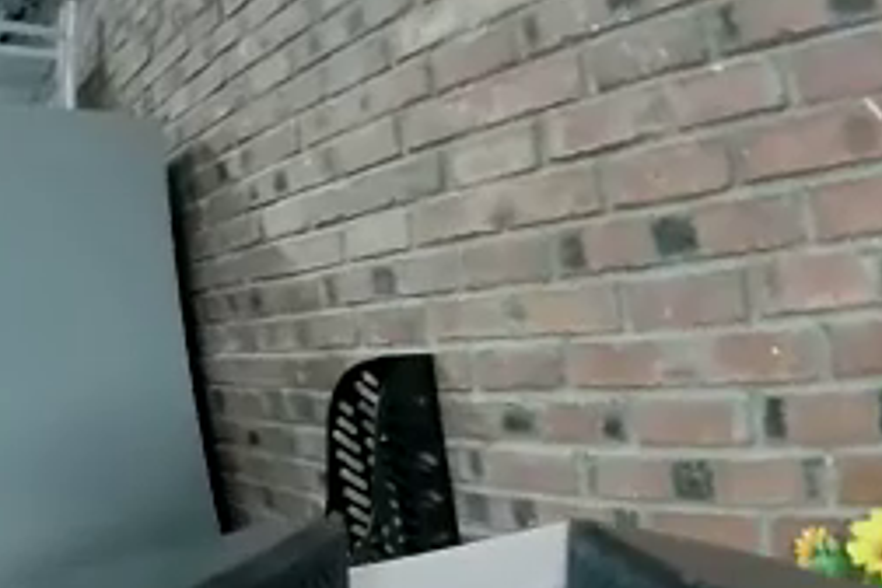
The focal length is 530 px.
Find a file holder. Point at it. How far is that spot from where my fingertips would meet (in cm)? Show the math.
Where the fingertips would meet: pixel (423, 519), depth ≈ 10.7 cm
File holder: pixel (393, 449), depth ≈ 63.0 cm
Forward = object depth − fingertip depth = 63.0 − 10.7 = 52.3 cm
Right of the fingertips ≈ -7.0 cm
Down from the fingertips ≈ 16.8 cm
Total distance = √(forward² + right² + down²) = √(52.3² + (-7.0)² + 16.8²) = 55.4 cm
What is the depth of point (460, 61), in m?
0.577
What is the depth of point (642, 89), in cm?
46.6
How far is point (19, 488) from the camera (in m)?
0.594
